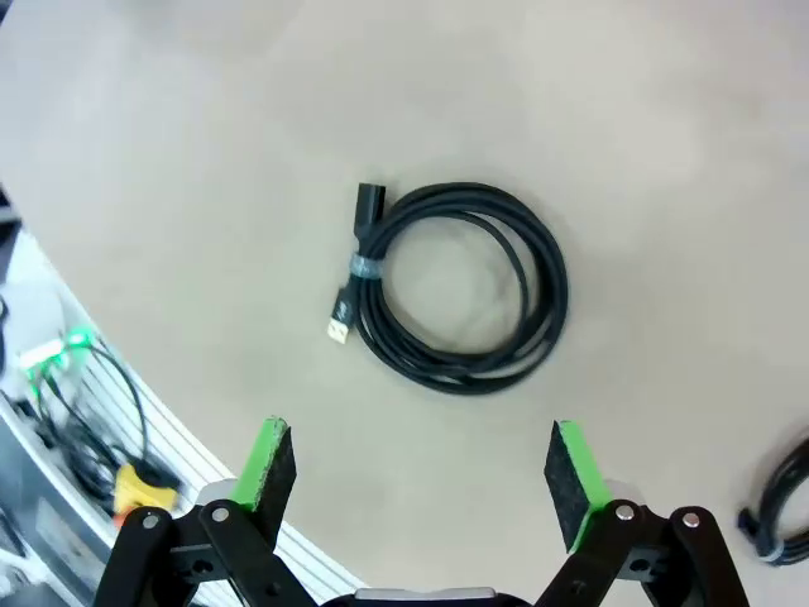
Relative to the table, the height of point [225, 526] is twenty centimetres.
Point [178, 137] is zero centimetres above the table.
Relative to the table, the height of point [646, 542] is eighteen centimetres.
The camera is twenty-seven centimetres above the table.
